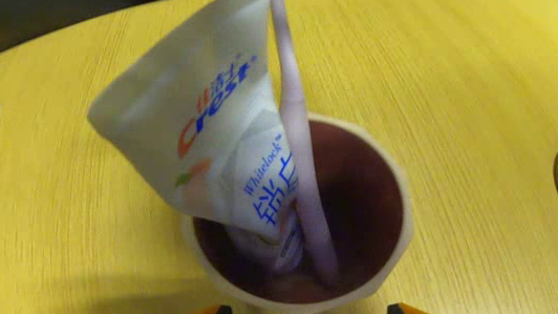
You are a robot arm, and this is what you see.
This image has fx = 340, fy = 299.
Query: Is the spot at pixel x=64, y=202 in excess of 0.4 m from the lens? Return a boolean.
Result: False
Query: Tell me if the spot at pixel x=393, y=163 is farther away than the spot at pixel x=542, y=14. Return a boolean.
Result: False
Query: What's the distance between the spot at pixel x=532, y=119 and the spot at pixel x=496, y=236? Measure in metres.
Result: Around 0.139 m.
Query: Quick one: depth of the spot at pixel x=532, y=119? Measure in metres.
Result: Roughly 0.238 m from the viewpoint.
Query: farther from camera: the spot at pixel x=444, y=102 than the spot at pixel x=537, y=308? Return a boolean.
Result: True
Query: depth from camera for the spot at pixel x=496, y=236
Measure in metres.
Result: Depth: 0.187 m.
